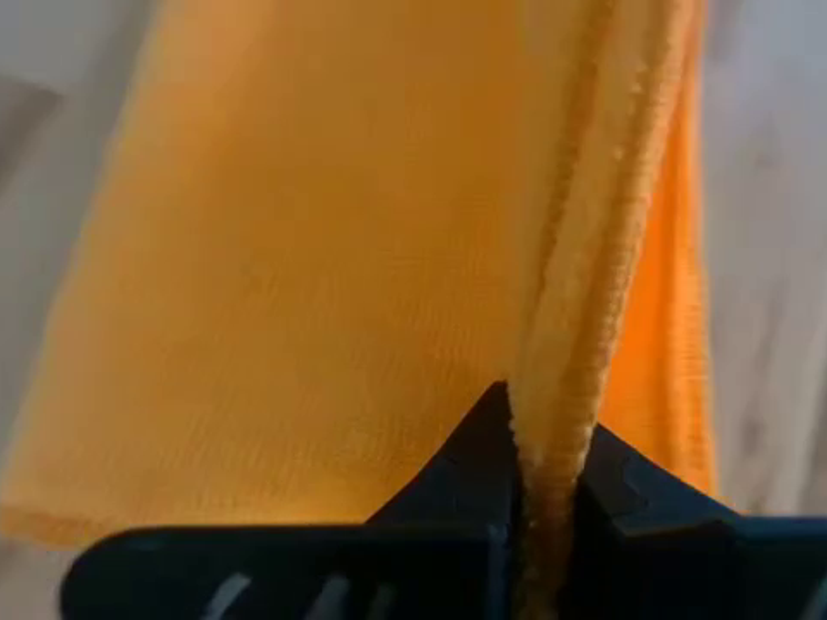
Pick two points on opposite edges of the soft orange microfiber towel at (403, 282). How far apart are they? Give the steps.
Physical span ≈ 16.6 cm
Endpoints: (64, 282), (700, 282)
Apparent span = 700 - 64 = 636 px
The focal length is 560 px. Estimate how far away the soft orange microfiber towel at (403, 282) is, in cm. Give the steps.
Depth = focal length × physical span / apparent span = 560 × 16.6 / 636 = 14.6 cm
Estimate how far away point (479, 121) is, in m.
0.153
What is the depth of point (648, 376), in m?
0.145
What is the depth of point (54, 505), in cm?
12.5
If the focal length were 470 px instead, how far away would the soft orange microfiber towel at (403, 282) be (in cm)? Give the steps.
Depth = focal length × physical span / apparent span = 470 × 16.6 / 636 = 12.3 cm
